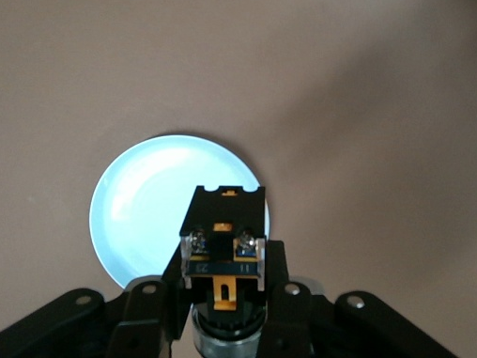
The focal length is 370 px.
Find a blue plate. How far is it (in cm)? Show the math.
Position in the image: (142, 195)
Endpoints: (97, 253), (217, 145)
Size in pixels = sqrt((217 - 97)**2 + (253 - 145)**2) = 161 px
Actual size ~ 17.0 cm
Depth = focal length * actual size / size in pixels = 370 * 17.0 / 161 = 39.1 cm
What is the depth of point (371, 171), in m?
0.387
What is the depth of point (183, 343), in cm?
40.8
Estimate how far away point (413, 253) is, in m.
0.398
